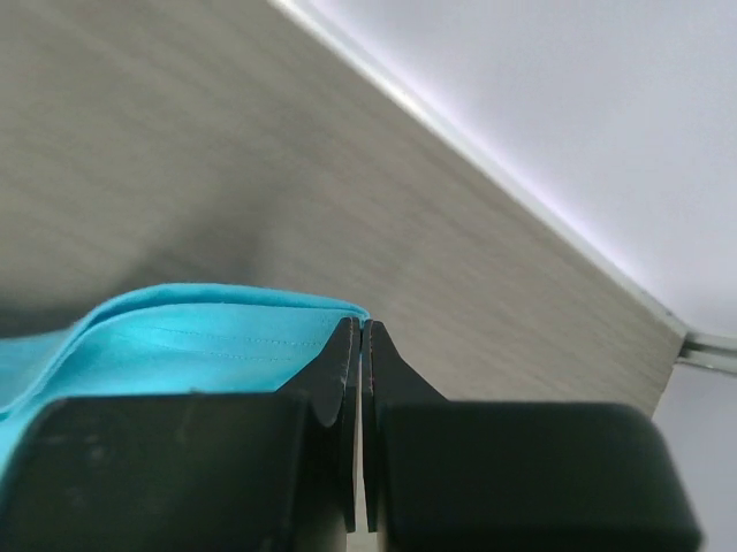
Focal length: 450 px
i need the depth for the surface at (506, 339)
0.324 meters
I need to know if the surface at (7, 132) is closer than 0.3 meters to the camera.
Yes
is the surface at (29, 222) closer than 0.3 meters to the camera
Yes
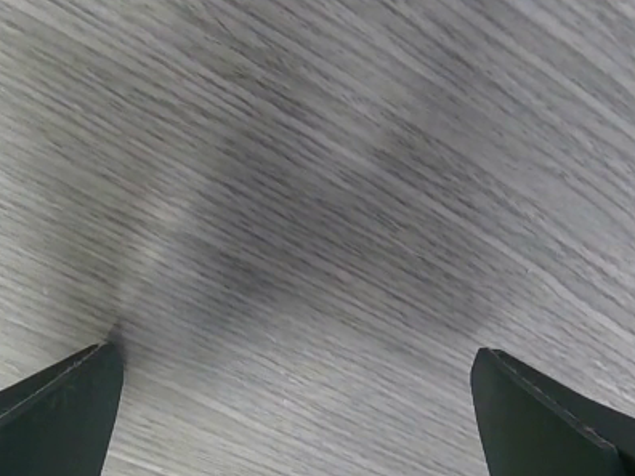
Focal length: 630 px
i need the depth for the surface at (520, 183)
0.147 meters
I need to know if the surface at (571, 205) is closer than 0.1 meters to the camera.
No
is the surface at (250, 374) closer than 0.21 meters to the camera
Yes
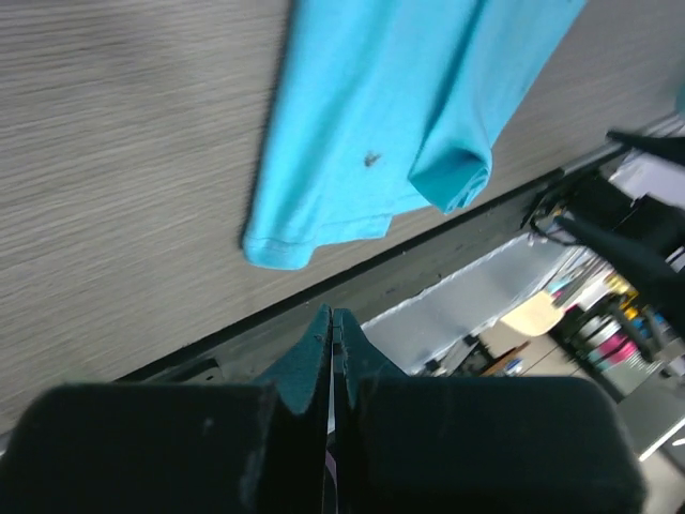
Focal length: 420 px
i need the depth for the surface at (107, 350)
0.250 meters
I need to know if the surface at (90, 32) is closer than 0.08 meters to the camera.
No
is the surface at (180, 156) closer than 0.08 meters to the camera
No
